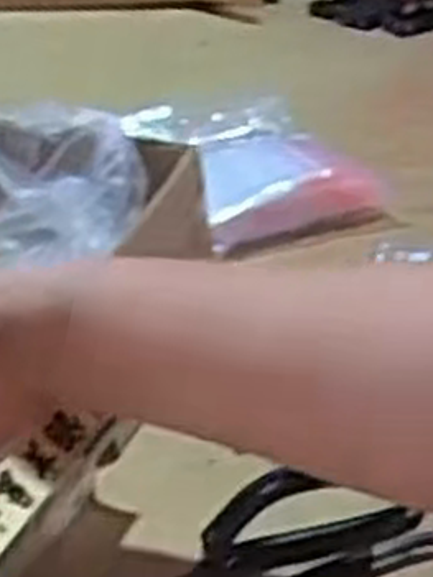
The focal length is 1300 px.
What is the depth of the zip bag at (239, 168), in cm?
82.9
